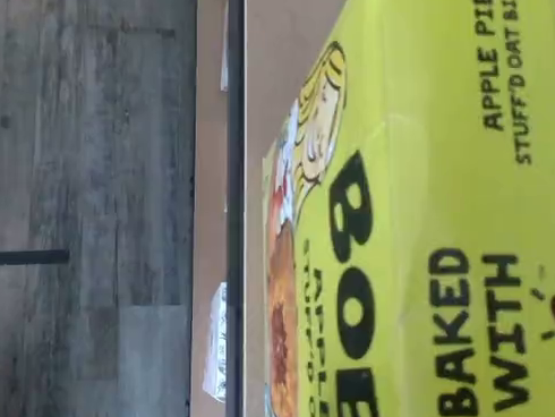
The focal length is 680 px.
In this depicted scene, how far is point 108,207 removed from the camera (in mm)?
999

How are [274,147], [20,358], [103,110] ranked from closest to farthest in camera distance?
[274,147], [20,358], [103,110]

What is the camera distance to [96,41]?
1058 mm

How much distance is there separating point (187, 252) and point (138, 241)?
0.236 feet

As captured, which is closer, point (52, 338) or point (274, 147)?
point (274, 147)

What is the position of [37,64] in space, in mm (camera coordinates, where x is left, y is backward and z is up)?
(359, -1034, 216)

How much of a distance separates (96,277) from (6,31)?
1.310ft

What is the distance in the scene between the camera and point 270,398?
241mm

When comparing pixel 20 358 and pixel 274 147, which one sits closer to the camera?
pixel 274 147

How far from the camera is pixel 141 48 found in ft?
3.502

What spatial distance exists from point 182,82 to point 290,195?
0.889m

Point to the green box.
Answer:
(469, 223)

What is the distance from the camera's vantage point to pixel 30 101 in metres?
1.019

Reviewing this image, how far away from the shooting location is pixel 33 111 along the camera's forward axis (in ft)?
3.332

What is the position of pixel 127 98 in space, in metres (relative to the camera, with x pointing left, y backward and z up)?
(0.229, -1.044, 0.168)

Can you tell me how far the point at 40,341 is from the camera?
0.939m

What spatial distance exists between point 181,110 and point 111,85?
11.1 cm

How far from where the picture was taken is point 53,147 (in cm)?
100.7
